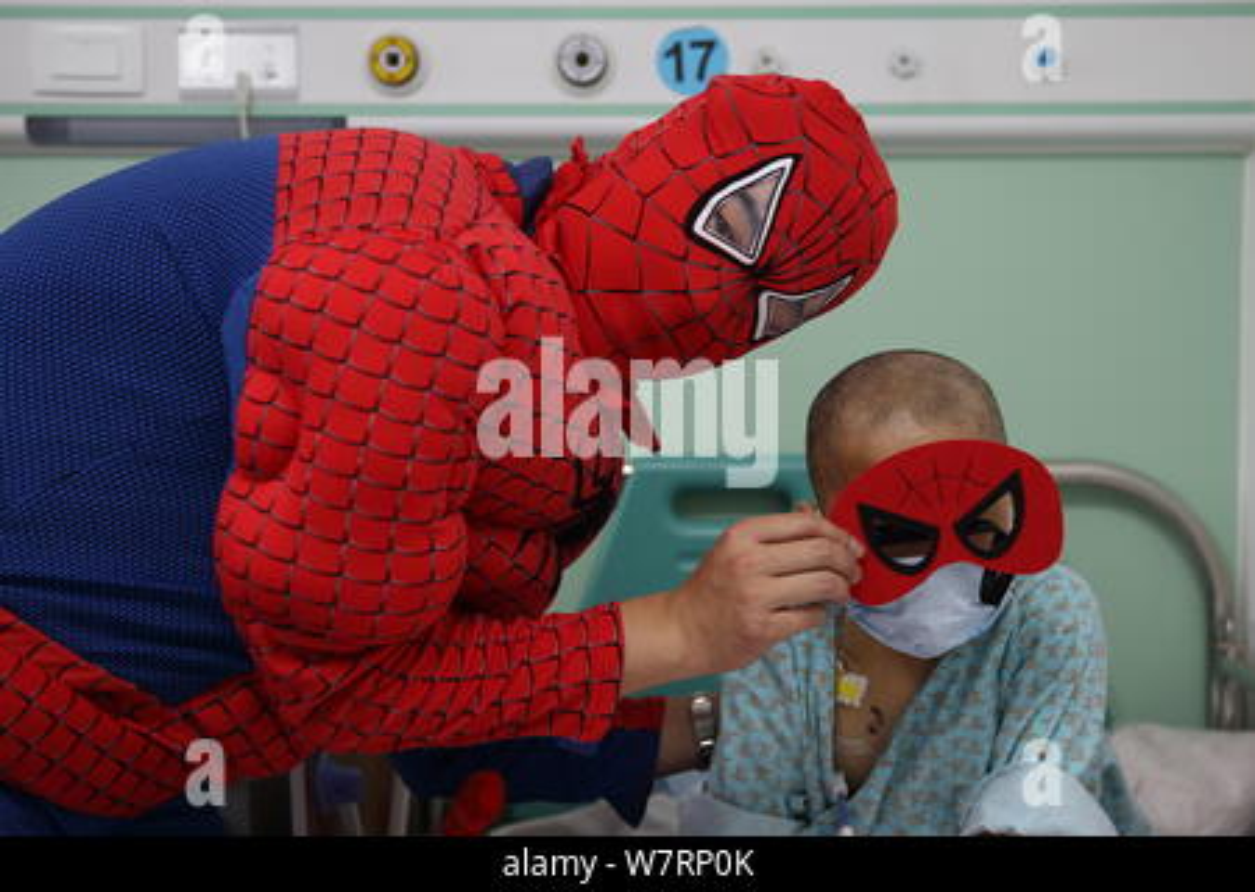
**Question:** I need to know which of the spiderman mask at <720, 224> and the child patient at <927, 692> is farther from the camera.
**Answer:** The child patient

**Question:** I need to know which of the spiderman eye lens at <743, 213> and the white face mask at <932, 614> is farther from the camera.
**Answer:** The white face mask

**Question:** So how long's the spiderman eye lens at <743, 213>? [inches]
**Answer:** 3.1 in

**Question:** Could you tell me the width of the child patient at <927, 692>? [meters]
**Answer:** 0.335 m

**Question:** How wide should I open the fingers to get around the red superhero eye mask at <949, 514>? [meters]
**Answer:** 0.168 m

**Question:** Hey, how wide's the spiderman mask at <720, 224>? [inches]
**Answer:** 6.9 in

